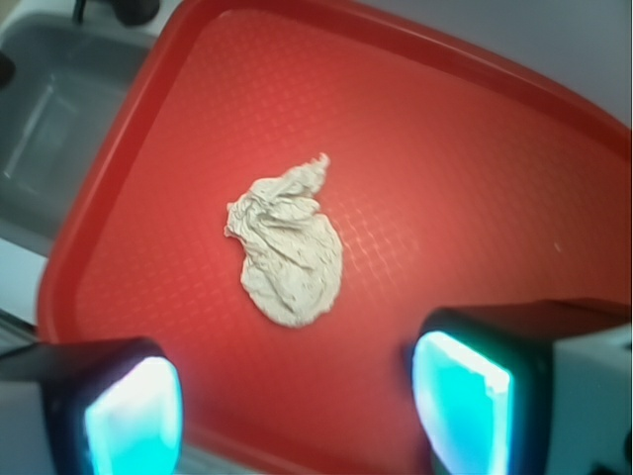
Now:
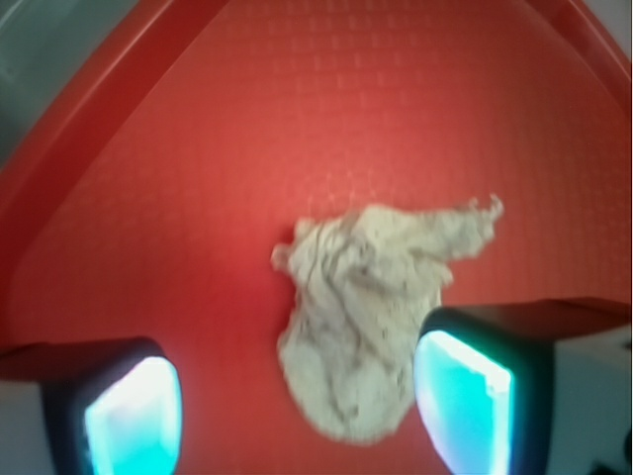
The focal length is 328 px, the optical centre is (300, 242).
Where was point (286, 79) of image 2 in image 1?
[204, 137]
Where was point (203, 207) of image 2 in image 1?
[178, 217]
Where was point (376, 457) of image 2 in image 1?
[323, 333]
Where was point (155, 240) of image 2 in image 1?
[157, 243]
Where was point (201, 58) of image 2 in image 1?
[156, 141]
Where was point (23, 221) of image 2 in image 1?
[82, 253]
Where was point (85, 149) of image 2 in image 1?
[107, 206]
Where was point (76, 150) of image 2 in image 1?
[103, 207]
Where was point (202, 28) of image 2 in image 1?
[152, 125]
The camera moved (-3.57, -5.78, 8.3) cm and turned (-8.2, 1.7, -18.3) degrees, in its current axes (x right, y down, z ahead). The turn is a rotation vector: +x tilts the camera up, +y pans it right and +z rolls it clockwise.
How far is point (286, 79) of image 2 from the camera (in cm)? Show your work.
Same point in image 1: (204, 137)
Lens distortion: small
Without the rotation = (204, 137) rotated by (8.2, -1.7, 18.3) degrees = (235, 53)
Parallax in x = 235 - 286 = -51 px
Pixels from centre = 235 - 300 = -65 px
Depth = (focal length * move right - pixels from centre * move ahead) / parallax = (328 * (-3.57) - (-65) * 8.3) / (-51) = (-1170.96 - (-539.5)) / (-51) = -631.46 / (-51) = 12.4 cm
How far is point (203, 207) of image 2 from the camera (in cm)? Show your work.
Same point in image 1: (178, 217)
Lens distortion: small
Without the rotation = (178, 217) rotated by (8.2, -1.7, 18.3) degrees = (185, 129)
Parallax in y = 129 - 207 = -78 px
Pixels from centre = 129 - 242 = -113 px
Depth = (focal length * move down - pixels from centre * move ahead) / parallax = (328 * (-5.78) - (-113) * 8.3) / (-78) = (-1895.84 - (-937.9)) / (-78) = -957.94 / (-78) = 12.3 cm
